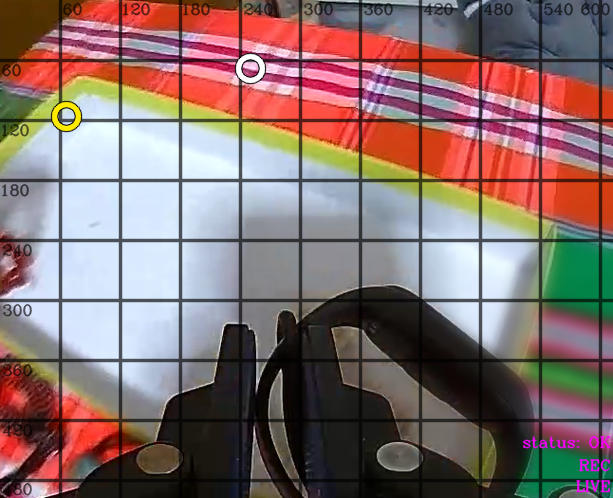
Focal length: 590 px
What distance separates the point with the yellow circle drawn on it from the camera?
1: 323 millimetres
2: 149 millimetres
1: 323 millimetres
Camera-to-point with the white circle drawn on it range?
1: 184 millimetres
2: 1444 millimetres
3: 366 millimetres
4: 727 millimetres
3: 366 millimetres
